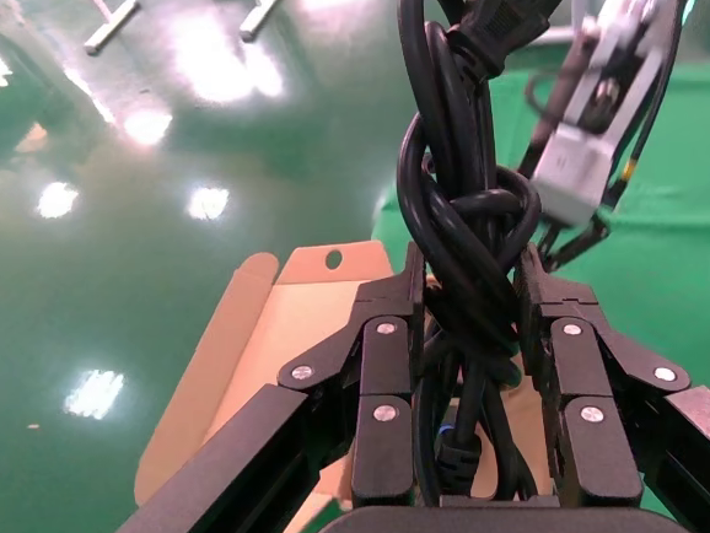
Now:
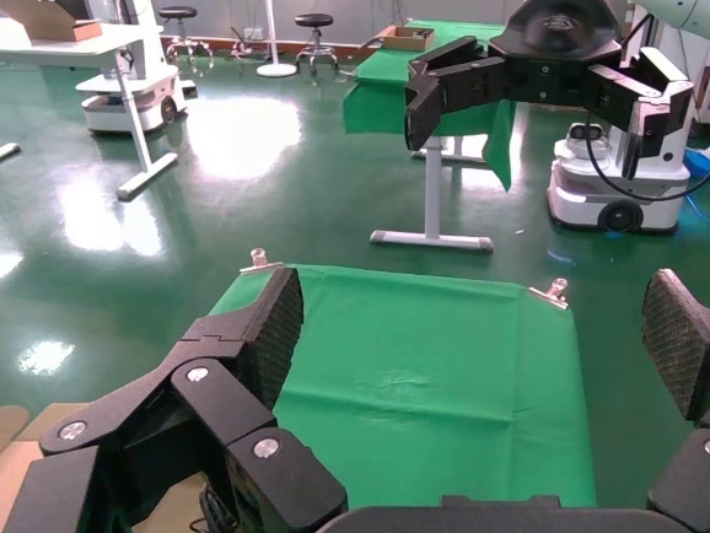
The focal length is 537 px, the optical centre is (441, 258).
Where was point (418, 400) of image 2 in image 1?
[672, 213]
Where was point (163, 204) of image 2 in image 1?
[285, 38]
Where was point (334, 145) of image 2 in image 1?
out of view
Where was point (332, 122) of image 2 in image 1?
out of view
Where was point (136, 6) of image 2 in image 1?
out of view
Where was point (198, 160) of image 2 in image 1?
out of view
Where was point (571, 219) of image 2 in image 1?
out of view
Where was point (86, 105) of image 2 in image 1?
out of view
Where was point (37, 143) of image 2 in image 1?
out of view
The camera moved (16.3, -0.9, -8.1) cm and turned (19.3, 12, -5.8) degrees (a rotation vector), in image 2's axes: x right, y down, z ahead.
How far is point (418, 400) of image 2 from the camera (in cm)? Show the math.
In image 1: (672, 213)
Lens distortion: small
Corrected for the turn = (672, 213) rotated by (-19.3, -12, 5.8) degrees = (547, 412)
Parallax in x = 547 - 418 = 129 px
Pixels from centre = 547 - 441 = 106 px
Depth = (focal length * move right - pixels from centre * move ahead) / parallax = (537 * 16.3 - 106 * (-8.1)) / 129 = (8753.1 - (-858.6)) / 129 = 9611.7 / 129 = 74.5 cm
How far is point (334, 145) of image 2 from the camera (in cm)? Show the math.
In image 1: out of view, so can't triangulate
Depth by eye ≈ 336.0 cm
